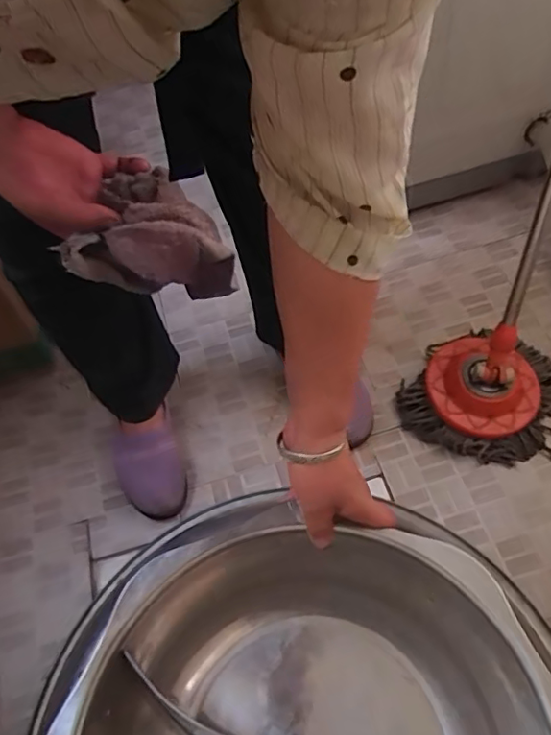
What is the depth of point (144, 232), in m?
0.48
